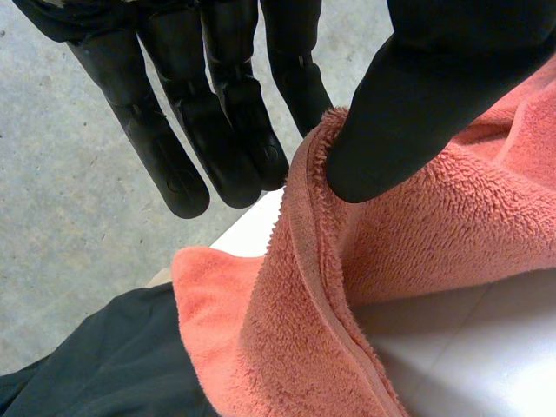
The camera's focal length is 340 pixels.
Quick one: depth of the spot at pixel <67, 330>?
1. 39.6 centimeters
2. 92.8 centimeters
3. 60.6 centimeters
3
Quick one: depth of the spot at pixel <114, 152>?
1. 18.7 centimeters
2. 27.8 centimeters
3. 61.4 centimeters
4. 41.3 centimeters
3
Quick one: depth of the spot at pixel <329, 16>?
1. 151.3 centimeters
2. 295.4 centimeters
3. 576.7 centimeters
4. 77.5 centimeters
4
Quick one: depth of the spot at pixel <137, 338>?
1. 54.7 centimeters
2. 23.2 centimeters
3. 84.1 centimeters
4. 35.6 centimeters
4
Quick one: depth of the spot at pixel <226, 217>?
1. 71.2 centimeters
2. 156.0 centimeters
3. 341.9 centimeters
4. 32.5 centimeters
1
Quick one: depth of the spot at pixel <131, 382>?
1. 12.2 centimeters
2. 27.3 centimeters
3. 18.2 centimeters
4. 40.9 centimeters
2
